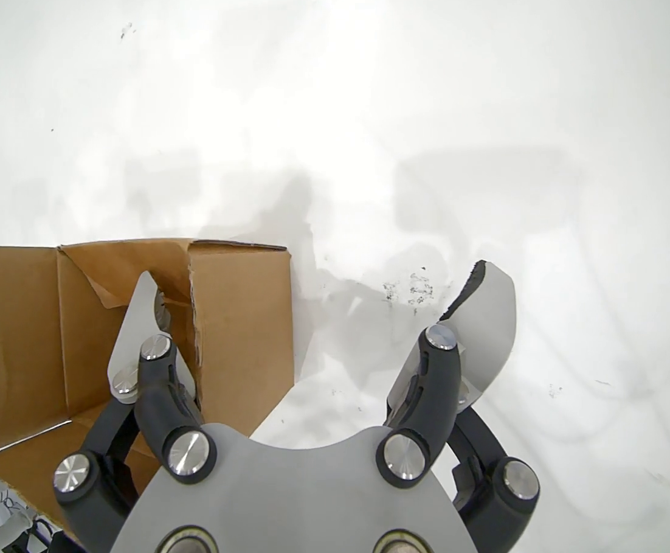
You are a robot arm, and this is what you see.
From where this photo was taken, how far away is the surface at (233, 261) (mm)? Answer in JSON.
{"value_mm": 115}
Say how much deeper the surface at (244, 157) sits than the surface at (408, 34). Use mm. Answer in JSON.
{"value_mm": 33}
Is the surface at (426, 149) located more distant from the camera compared to the surface at (22, 160)? Answer in JSON.
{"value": false}
What's the distance from my viewpoint to the surface at (103, 211) (mm)? Answer in JSON.
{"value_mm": 201}
Distance, the surface at (22, 160) to the surface at (103, 211) (mm)? Answer in JSON.
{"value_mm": 118}
What depth does the camera see the surface at (562, 347) at (mm)? Answer in JSON.
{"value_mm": 136}
Measure the straight-line distance from the surface at (562, 347) to the surface at (426, 149). Use mm. Answer in JSON.
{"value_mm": 108}
